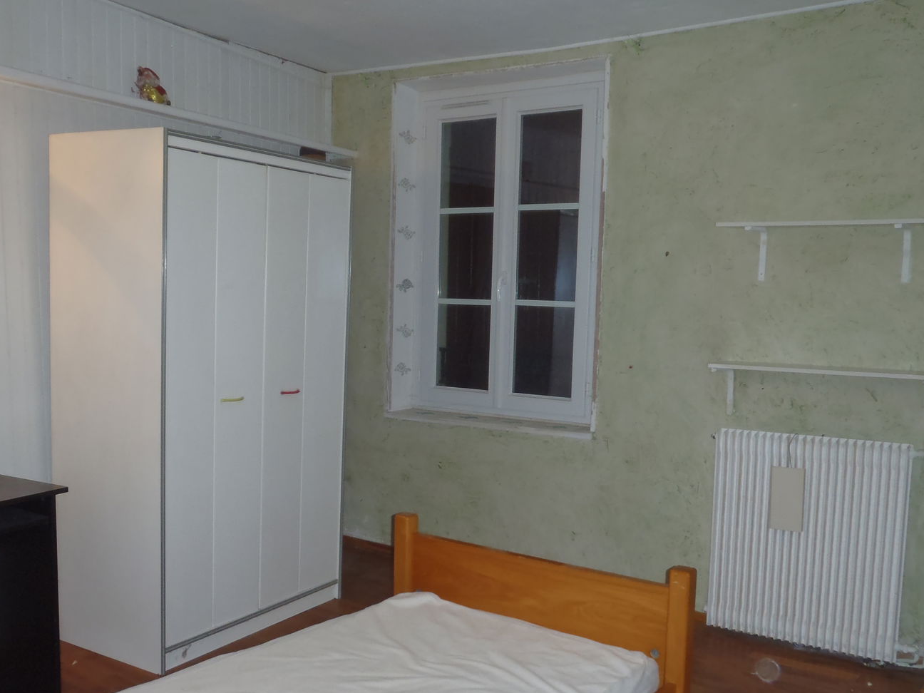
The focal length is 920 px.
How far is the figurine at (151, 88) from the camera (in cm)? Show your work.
Endpoints: (140, 66), (160, 104)
Real size: about 17.0 cm
Size in pixels = sqrt((160 - 140)^2 + (104 - 66)^2) = 43 px
Distance = focal length * real size / size in pixels = 920 * 17.0 / 43 = 363.7 cm
